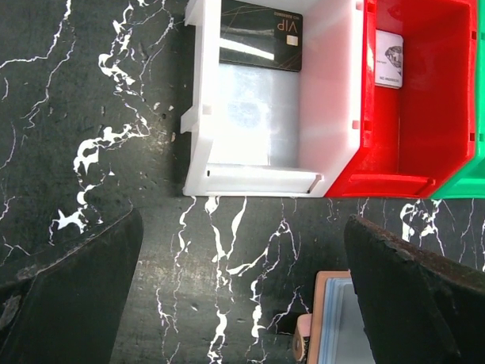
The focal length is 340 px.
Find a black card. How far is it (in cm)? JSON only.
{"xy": [262, 30], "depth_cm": 30.4}
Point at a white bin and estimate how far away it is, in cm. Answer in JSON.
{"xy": [272, 120], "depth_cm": 31.2}
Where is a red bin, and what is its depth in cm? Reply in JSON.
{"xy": [418, 117], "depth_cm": 34.0}
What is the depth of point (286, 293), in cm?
32.0
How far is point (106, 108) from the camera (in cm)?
26.5
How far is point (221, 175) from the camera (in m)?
0.250
